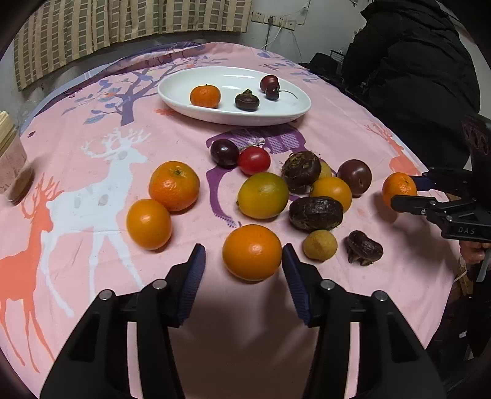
1. Confirm or deny: the small orange at (251, 252) is wider than 80 millimeters. (Y/N)
N
2. Let me check the distance from the pink deer-print cloth at (96, 147) to the small orange at (251, 252). Give it in mm. A rough figure will do.
About 233 millimeters, straight-line.
3. Estimate the camera's range to the pink deer-print cloth at (96, 147). Give it in mm. A rough figure will do.
Estimated at 183 millimeters.
